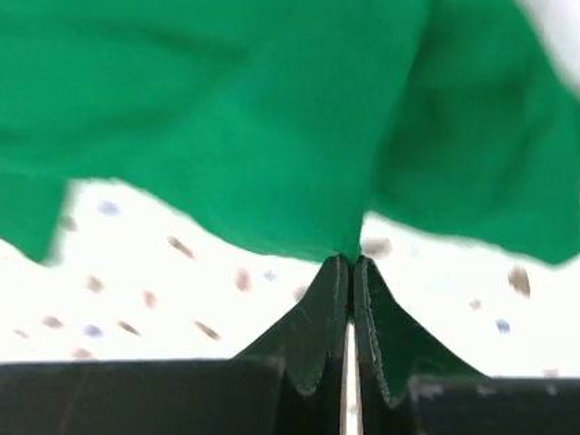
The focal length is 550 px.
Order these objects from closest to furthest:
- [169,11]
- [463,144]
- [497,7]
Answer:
[497,7] → [463,144] → [169,11]

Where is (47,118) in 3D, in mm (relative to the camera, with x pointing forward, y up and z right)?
(306, 54, -129)

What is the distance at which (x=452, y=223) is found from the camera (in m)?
0.255

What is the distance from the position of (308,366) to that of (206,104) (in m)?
0.205

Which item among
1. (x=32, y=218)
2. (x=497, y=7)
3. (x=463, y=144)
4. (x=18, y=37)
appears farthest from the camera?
(x=32, y=218)

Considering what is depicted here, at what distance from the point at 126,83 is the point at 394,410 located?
0.271 m

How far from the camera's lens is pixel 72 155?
30.9 cm

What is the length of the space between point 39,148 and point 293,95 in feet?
0.518

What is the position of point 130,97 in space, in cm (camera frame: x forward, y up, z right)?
(28.6, 6.1, -8.0)

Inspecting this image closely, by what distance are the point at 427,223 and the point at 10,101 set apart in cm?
23.1

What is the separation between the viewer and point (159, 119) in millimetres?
282

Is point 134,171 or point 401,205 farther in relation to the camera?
point 134,171

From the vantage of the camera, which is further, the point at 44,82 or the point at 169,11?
the point at 44,82

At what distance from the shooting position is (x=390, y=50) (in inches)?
9.12

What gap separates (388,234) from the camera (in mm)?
299

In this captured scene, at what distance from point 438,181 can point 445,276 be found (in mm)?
70

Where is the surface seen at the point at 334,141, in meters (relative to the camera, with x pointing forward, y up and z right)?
(0.239, 0.034, 0.020)

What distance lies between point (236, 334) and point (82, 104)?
0.169 m

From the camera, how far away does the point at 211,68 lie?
267mm

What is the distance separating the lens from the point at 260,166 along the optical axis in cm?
25.4

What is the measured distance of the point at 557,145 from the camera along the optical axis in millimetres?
225

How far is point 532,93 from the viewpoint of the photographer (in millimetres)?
228

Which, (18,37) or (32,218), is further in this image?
(32,218)
